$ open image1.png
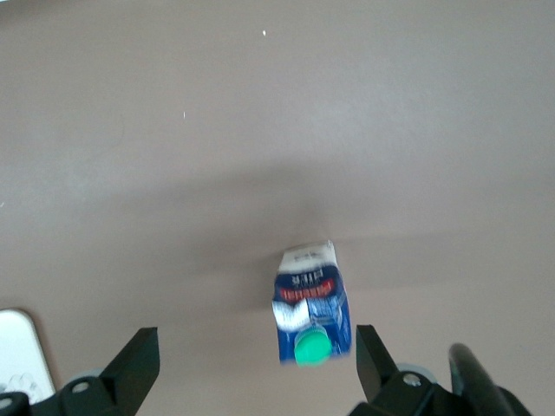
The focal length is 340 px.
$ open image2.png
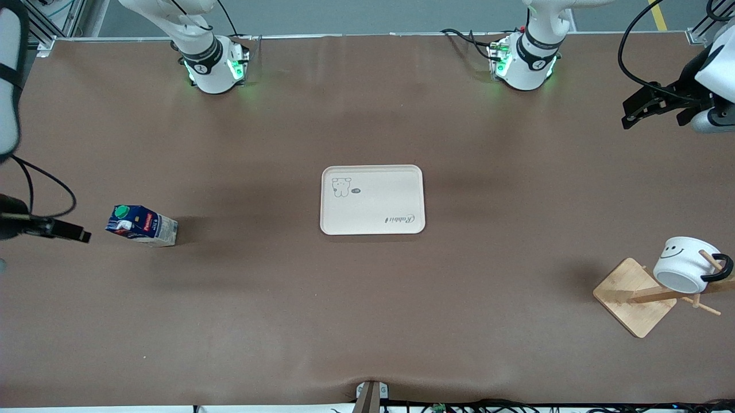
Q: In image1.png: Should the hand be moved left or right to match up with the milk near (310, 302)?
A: right
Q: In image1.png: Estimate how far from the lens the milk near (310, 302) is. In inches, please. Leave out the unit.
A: 12.6
